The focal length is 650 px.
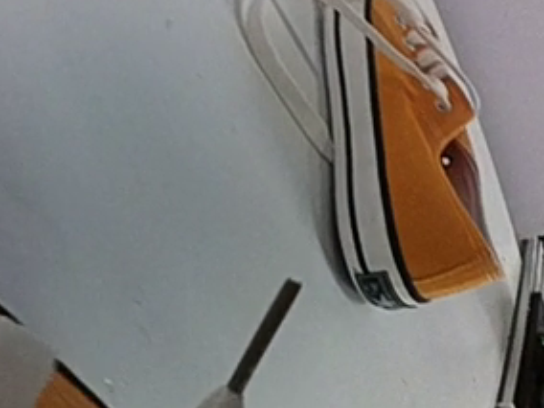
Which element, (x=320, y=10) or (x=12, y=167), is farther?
(x=320, y=10)

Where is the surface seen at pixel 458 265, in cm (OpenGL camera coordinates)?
(8.7, -2.8, -29.6)

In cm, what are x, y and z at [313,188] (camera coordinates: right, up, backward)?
(2.0, 0.7, -31.8)

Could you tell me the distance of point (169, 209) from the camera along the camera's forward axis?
0.22 meters

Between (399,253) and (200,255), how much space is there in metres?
0.11

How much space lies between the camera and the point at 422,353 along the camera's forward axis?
1.302 ft

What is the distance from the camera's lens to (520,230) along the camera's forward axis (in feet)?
2.54

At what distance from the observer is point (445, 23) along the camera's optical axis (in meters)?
0.70

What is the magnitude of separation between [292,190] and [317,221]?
0.080 feet

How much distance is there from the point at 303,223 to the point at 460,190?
0.348 feet

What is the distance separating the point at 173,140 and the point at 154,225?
0.118ft

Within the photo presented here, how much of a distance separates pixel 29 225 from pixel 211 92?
0.11 metres

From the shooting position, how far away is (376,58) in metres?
0.35

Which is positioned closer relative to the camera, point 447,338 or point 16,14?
point 16,14

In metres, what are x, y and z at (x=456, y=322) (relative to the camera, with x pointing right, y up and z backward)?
(0.139, -0.087, -0.470)

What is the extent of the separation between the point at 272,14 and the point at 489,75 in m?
0.46

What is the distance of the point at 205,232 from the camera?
0.24m

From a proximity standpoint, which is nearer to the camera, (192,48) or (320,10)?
(192,48)

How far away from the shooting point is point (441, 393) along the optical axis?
41.3 cm

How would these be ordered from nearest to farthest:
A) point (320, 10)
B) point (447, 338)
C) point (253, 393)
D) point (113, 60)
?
point (113, 60), point (253, 393), point (320, 10), point (447, 338)

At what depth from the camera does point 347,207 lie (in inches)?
12.50

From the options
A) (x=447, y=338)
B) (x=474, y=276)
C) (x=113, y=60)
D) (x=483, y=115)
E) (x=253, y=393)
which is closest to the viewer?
(x=113, y=60)

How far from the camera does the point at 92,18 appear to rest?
0.21 m
